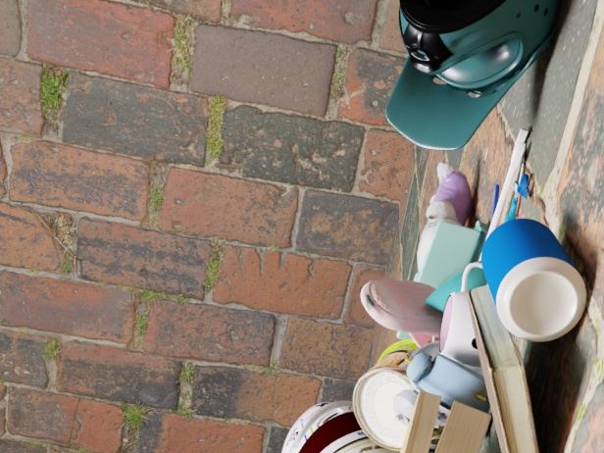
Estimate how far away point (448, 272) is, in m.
1.270
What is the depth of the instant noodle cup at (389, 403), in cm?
122.3
